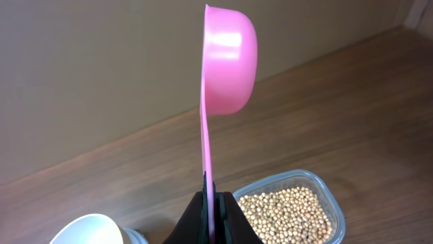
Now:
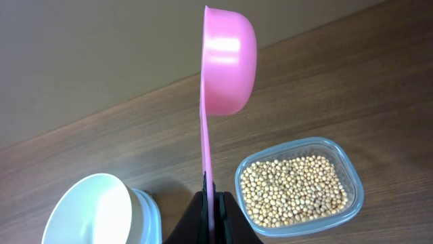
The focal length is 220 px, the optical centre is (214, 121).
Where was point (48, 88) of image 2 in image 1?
[42, 129]
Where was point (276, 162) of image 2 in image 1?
[263, 195]
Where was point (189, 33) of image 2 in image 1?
[179, 76]
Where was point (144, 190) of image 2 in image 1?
[136, 229]
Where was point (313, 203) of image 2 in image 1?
[300, 234]
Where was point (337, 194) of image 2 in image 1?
[322, 223]
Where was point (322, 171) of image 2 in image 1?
[307, 201]
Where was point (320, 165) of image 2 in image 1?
[304, 196]
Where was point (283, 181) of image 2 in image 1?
[271, 214]
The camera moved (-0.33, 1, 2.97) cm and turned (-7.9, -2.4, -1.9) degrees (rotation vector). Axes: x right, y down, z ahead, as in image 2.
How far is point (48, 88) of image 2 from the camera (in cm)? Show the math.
In image 1: (42, 129)
Lens distortion: small
With the camera's turn undone = (42, 129) rotated by (7.9, 2.4, 1.9) degrees = (56, 93)
Parallax in x = 56 − 48 = 8 px, too small to triangulate
Depth by eye ≈ 52.5 cm
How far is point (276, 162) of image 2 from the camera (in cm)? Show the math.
In image 1: (263, 195)
Lens distortion: small
With the camera's turn undone = (263, 195) rotated by (7.9, 2.4, 1.9) degrees = (269, 165)
Parallax in x = 269 − 276 = -7 px, too small to triangulate
Depth by eye ≈ 34.4 cm
